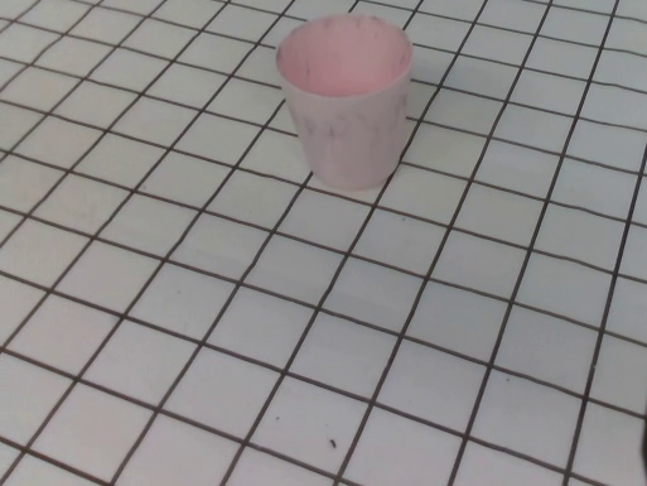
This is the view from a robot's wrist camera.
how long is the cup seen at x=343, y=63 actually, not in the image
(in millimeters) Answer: 106 millimetres
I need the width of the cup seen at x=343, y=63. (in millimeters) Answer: 67 millimetres
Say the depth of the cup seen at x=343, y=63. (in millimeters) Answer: 469 millimetres
